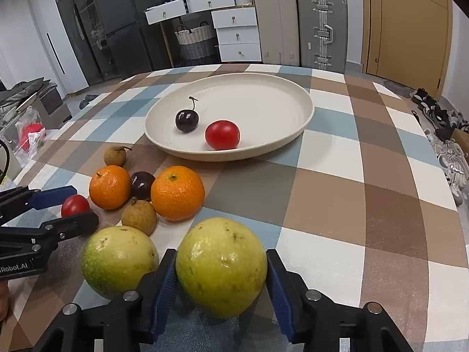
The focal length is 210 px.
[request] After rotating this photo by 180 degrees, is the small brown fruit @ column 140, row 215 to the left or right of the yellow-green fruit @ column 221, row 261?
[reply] right
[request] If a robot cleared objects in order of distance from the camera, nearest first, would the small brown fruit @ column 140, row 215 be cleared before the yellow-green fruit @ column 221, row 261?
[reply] no
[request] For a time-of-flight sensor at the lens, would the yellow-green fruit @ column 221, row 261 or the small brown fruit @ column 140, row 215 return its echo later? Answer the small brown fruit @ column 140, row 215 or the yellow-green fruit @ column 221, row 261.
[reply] the small brown fruit
